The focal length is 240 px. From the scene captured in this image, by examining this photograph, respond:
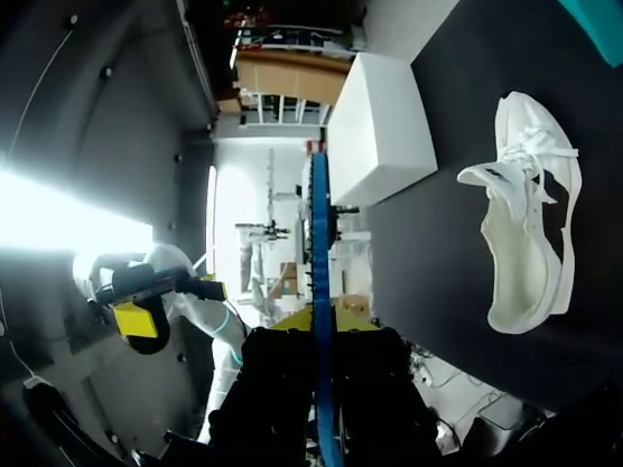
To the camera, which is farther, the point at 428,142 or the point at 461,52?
the point at 428,142

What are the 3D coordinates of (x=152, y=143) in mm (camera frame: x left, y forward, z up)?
(2650, 3077, 1427)

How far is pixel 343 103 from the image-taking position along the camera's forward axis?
0.581 metres

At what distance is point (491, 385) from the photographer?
24.8cm

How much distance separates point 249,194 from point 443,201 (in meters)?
4.647

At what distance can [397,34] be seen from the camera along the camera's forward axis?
1.640 meters

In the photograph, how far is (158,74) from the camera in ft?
7.815

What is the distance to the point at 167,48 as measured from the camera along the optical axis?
2.199 metres

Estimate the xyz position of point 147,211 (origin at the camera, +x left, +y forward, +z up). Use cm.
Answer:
(273.1, 324.2, 33.1)

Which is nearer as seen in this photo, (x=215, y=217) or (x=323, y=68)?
(x=323, y=68)

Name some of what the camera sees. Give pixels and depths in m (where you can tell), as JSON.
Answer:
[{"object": "insole", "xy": [318, 272]}, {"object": "shoe", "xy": [527, 226], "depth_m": 0.146}]

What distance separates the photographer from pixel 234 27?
215.5cm

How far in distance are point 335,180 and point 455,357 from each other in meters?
0.610

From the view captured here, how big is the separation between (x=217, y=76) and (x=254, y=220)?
3.191 meters

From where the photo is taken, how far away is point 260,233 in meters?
1.689

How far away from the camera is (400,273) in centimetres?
60.2

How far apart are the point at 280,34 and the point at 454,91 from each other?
323.7 cm

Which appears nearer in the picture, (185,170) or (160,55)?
(160,55)
